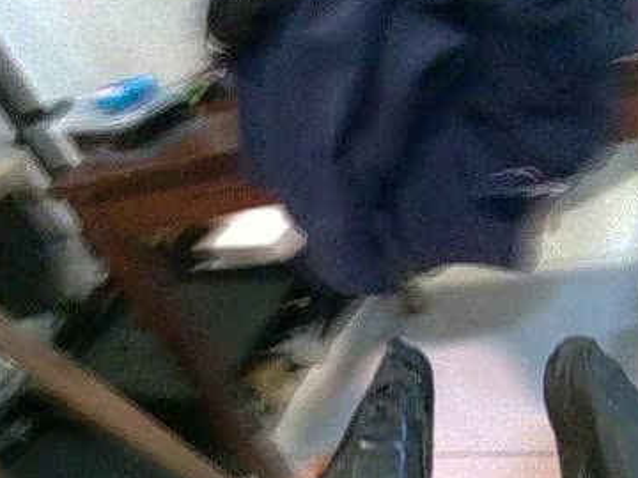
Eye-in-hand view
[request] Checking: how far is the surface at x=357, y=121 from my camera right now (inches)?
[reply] 18.6
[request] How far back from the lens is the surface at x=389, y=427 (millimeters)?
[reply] 79
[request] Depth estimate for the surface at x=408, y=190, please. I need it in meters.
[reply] 0.479
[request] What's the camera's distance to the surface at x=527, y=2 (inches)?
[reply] 16.7
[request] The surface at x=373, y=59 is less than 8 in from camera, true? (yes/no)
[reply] no
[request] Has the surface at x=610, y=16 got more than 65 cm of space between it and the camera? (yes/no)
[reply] no
